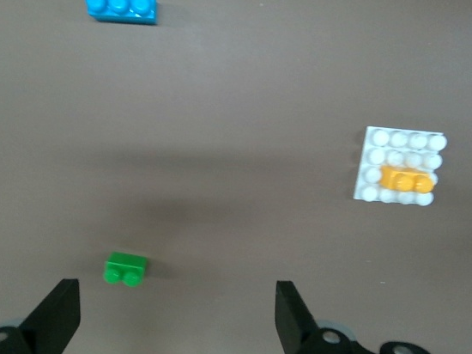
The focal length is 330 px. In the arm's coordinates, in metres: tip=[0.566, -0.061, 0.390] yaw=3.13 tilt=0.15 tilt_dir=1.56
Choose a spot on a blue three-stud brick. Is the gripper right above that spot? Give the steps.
Blue three-stud brick: at (120, 7)
Spot straight below the gripper: (193, 141)
Error right in the image ≈ -0.096 m
Error up in the image ≈ 0.200 m
Image right, in the arm's axes = (cos(yaw), sin(yaw)) = (cos(3.13), sin(3.13)) = (-1.000, 0.012)
Image up, in the arm's axes = (-sin(yaw), cos(yaw)) = (-0.012, -1.000)
Move = error right * image right + error up * image up = -0.096 * (-1.000, 0.012) + 0.200 * (-0.012, -1.000) = (0.094, -0.201) m
Target = tip + move = (0.566, -0.061) + (0.094, -0.201) = (0.660, -0.262) m
Distance to move = sqrt(0.094^2 + (-0.201)^2) = 0.222 m
Lined up (within 0.02 m)? 0.222 >= 0.02, so no
